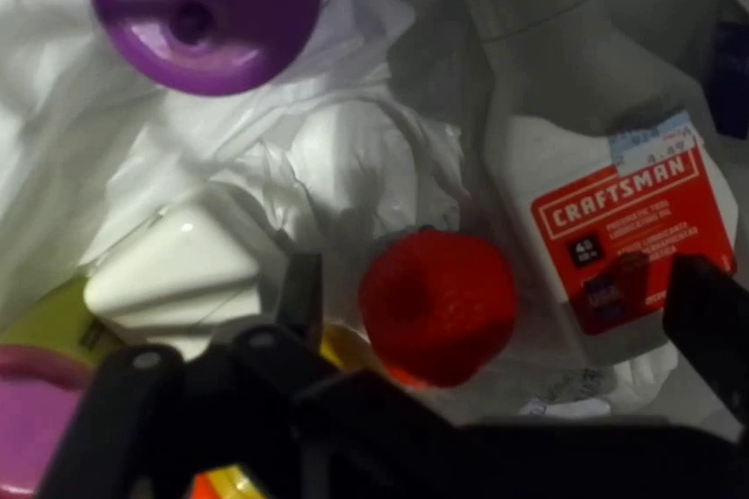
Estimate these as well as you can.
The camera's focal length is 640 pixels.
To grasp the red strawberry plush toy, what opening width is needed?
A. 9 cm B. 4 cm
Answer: B.
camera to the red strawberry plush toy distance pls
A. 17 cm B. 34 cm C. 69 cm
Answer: A.
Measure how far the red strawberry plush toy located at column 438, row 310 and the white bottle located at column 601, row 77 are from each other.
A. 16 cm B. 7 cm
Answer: B.
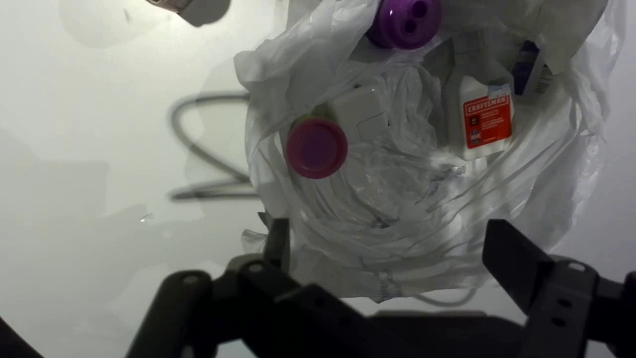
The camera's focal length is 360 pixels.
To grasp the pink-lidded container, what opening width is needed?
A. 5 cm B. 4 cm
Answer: A.
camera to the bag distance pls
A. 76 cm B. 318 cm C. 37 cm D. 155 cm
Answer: C.
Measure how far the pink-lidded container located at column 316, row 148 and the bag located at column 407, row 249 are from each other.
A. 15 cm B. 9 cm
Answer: A.
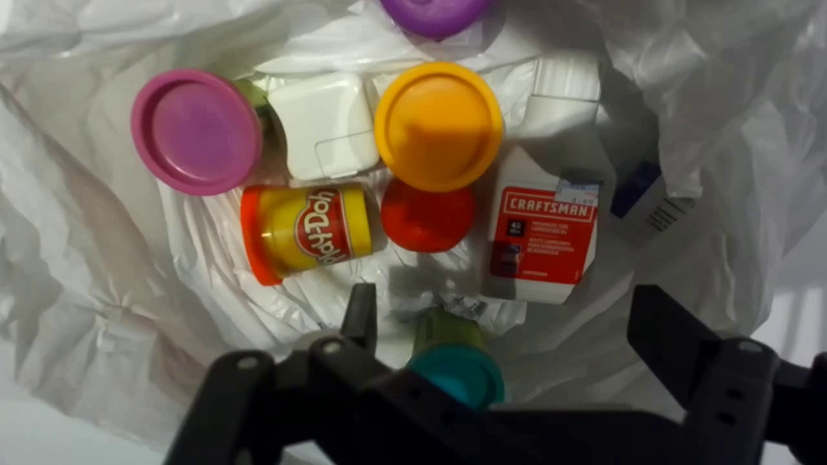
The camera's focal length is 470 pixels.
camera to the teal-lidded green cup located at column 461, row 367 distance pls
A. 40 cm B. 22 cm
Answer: B.
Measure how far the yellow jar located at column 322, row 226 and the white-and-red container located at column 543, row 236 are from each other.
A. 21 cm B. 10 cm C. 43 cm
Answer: B.
